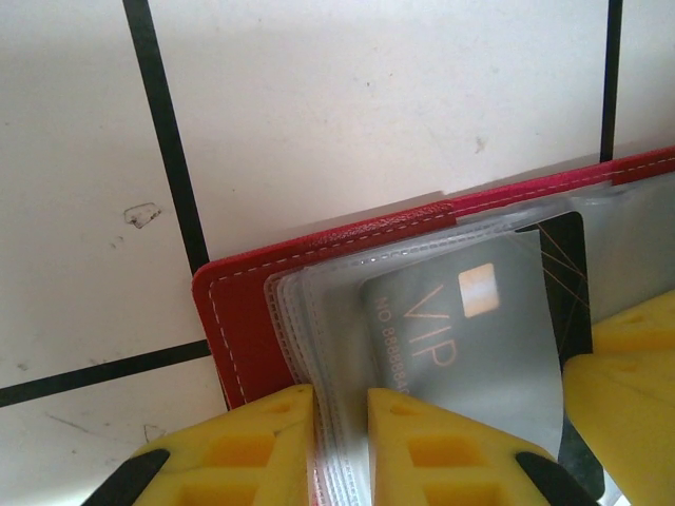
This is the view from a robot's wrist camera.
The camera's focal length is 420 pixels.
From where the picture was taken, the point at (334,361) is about 9.0 centimetres away.
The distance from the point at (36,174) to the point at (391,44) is 7.0 centimetres.
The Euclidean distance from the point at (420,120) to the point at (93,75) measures 6.2 centimetres.
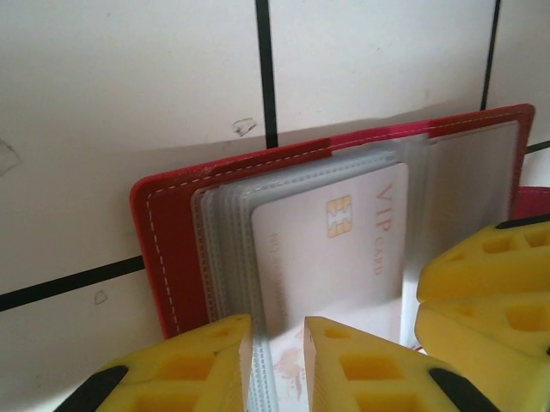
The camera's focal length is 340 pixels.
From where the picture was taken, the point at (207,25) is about 7.9 centimetres away.
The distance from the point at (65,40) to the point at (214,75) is 3.1 centimetres.
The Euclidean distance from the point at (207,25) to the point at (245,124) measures 2.5 centimetres.
